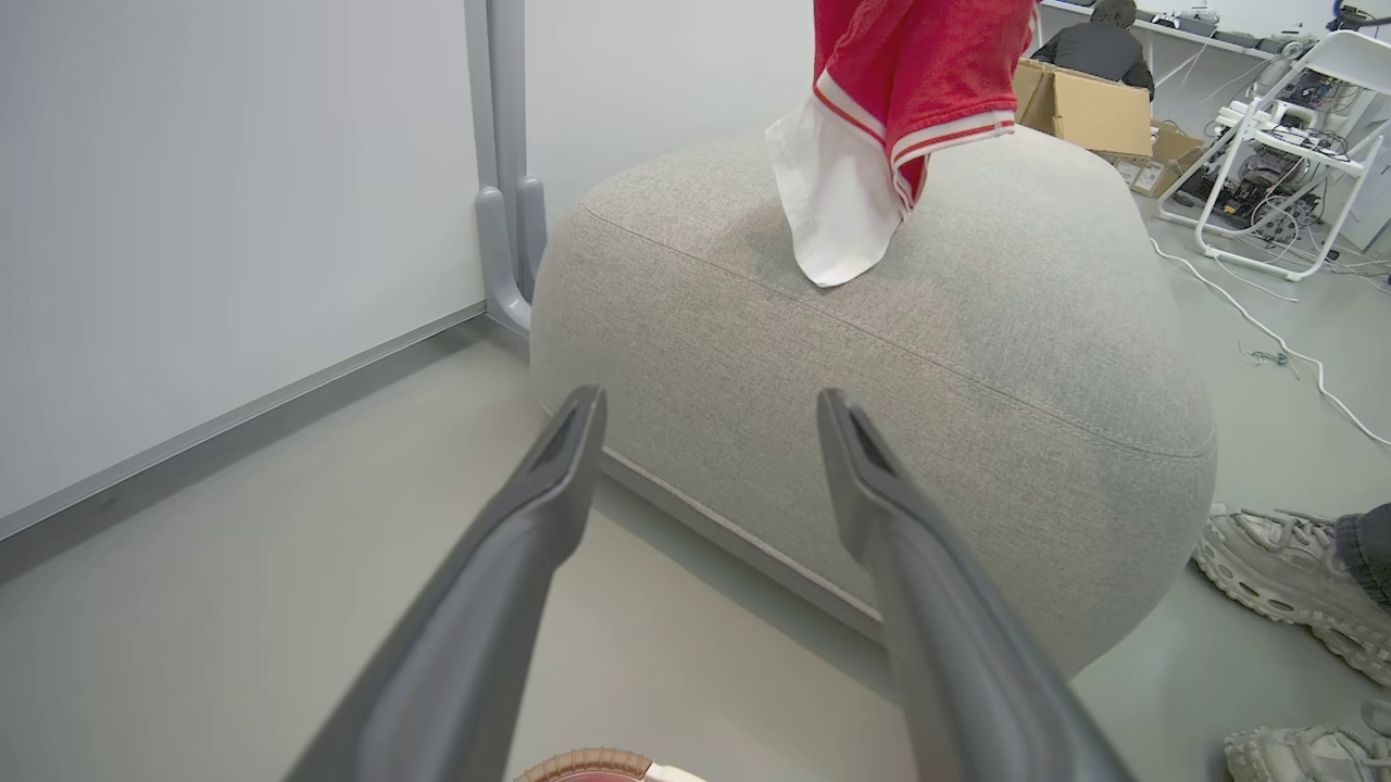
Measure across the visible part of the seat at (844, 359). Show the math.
Real span ≈ 52.1 cm
Edges: (534, 297), (1214, 435)
Span in the image = √((1214 − 534)² + (435 − 297)²) = 694 px
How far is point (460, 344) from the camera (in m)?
0.778
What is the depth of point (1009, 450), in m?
0.330
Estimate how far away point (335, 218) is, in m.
0.524
